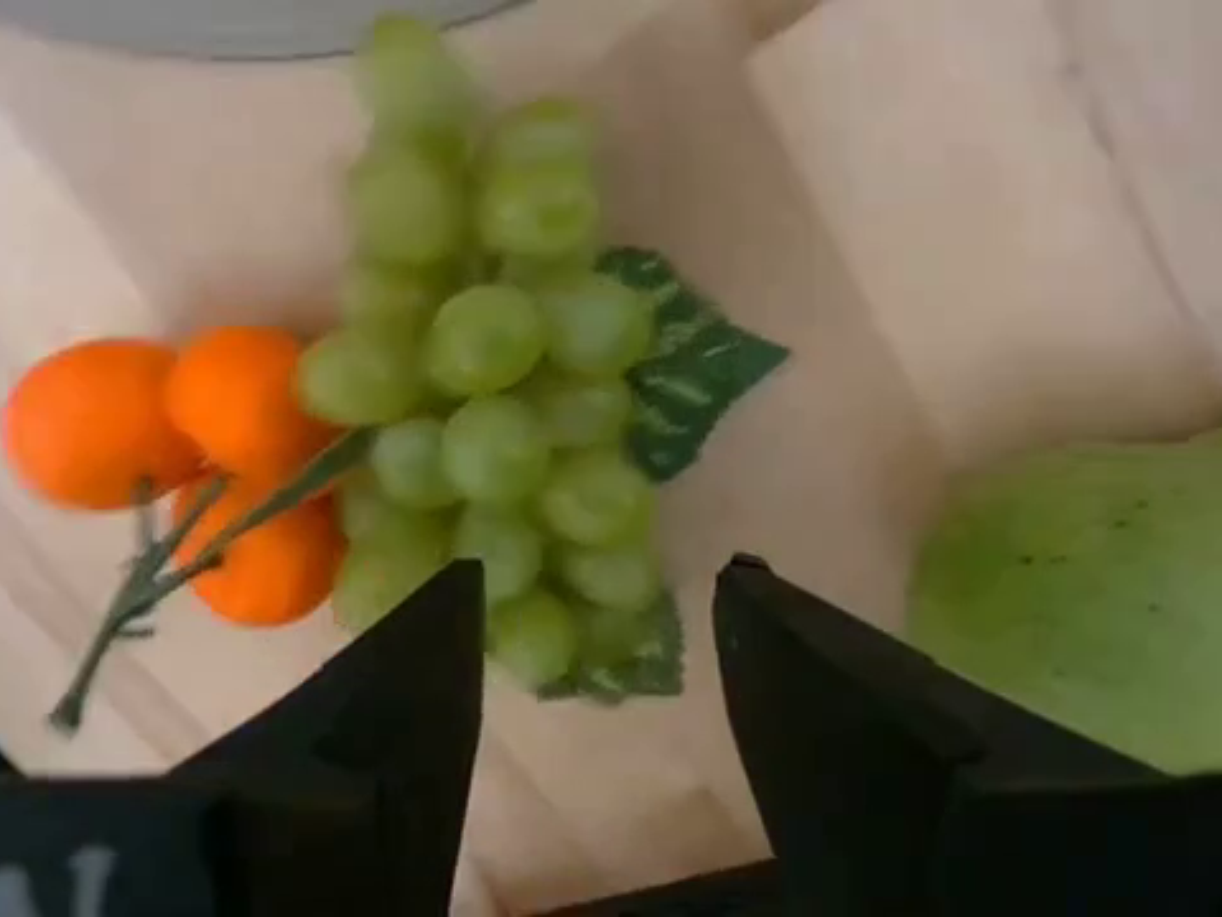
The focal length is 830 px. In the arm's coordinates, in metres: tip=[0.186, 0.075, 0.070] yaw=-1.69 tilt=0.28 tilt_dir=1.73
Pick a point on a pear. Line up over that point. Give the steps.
Pear: at (1149, 599)
Where the gripper would land: (680, 394)
Offset right in the picture ≈ 0.081 m
Offset up in the picture ≈ -0.015 m
Picture right, in the arm's axes = (cos(yaw), sin(yaw)) = (cos(-1.69), sin(-1.69)) = (-0.119, -0.993)
Picture up, in the arm's axes = (-sin(yaw), cos(yaw)) = (0.993, -0.119)
Move = offset right * picture right + offset up * picture up = 0.081 * (-0.119, -0.993) + (-0.015) * (0.993, -0.119) = (-0.025, -0.079) m
Goal = tip + move = (0.186, 0.075) + (-0.025, -0.079) = (0.161, -0.004) m
Length of the move = sqrt((-0.025)^2 + (-0.079)^2) = 0.083 m
Lined up before moving (within 0.02 m)? 0.083 >= 0.02, so no
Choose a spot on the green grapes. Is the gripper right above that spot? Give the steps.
Green grapes: at (484, 383)
Where the gripper would land: (680, 394)
Offset right in the picture ≈ -0.029 m
Offset up in the picture ≈ 0.015 m
Picture right, in the arm's axes = (cos(yaw), sin(yaw)) = (cos(-1.69), sin(-1.69)) = (-0.119, -0.993)
Picture up, in the arm's axes = (-sin(yaw), cos(yaw)) = (0.993, -0.119)
Move = offset right * picture right + offset up * picture up = -0.029 * (-0.119, -0.993) + 0.015 * (0.993, -0.119) = (0.018, 0.027) m
Goal = tip + move = (0.186, 0.075) + (0.018, 0.027) = (0.204, 0.102) m
Length of the move = sqrt(0.018^2 + 0.027^2) = 0.032 m
Lined up (within 0.02 m)? 0.032 >= 0.02, so no
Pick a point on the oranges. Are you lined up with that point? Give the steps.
Oranges: at (182, 436)
Where the gripper would land: (680, 394)
Offset right in the picture ≈ -0.106 m
Offset up in the picture ≈ -0.012 m
Picture right, in the arm's axes = (cos(yaw), sin(yaw)) = (cos(-1.69), sin(-1.69)) = (-0.119, -0.993)
Picture up, in the arm's axes = (-sin(yaw), cos(yaw)) = (0.993, -0.119)
Move = offset right * picture right + offset up * picture up = -0.106 * (-0.119, -0.993) + (-0.012) * (0.993, -0.119) = (0.001, 0.107) m
Goal = tip + move = (0.186, 0.075) + (0.001, 0.107) = (0.187, 0.182) m
Length of the move = sqrt(0.001^2 + 0.107^2) = 0.107 m
Lined up (within 0.02 m)? 0.107 >= 0.02, so no
